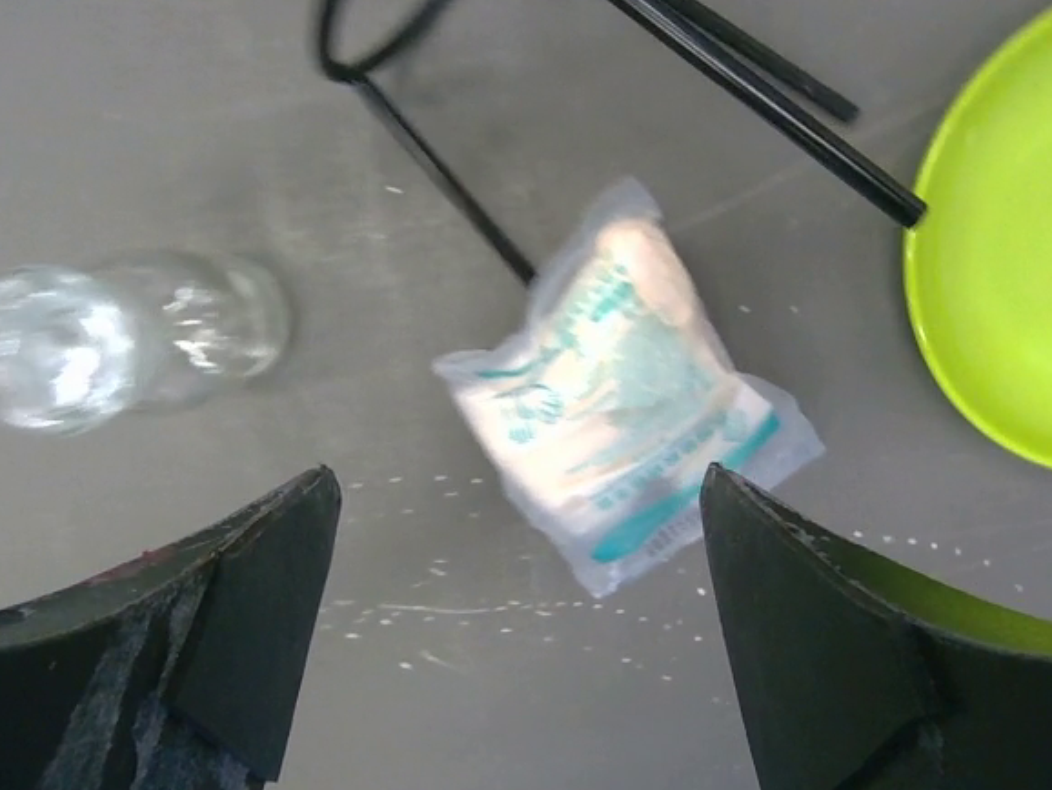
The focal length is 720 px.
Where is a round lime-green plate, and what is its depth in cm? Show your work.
Pixel: (1029, 257)
Edges: (1011, 37), (1011, 450)
Span in the image = 450 - 37 = 413 px
Physical span ≈ 12.5 cm
Distance from the camera = focal length · physical span / span in the image = 720 · 12.5 / 413 = 21.8 cm
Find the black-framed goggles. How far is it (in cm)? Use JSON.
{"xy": [392, 11], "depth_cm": 22.2}
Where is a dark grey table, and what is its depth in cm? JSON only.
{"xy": [228, 130], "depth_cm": 22.9}
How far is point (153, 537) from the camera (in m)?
0.256
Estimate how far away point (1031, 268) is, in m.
0.228
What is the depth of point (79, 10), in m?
0.223
